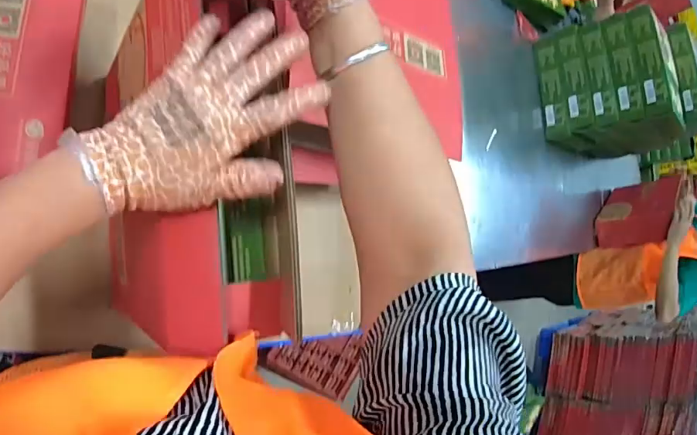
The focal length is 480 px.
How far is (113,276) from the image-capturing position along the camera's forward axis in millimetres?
546

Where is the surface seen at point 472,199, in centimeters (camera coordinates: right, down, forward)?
(27.5, -3.2, 101.7)

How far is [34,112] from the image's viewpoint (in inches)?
15.94

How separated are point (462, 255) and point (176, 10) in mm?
293

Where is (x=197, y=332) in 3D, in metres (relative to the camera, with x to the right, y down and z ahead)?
(-0.108, 0.088, 0.334)

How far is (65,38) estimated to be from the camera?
1.400 ft

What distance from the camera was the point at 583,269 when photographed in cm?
155.9

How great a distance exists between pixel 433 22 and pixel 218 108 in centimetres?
52.2

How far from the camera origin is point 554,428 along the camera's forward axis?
259.7 cm

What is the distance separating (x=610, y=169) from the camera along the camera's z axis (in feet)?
5.809

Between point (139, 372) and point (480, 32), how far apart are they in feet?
4.183

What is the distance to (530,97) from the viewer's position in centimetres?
137.1

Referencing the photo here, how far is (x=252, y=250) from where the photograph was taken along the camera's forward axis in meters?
0.408

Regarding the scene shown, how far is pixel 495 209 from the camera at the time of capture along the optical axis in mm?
1076

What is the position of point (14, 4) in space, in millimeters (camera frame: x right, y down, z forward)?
(-356, -236, 385)
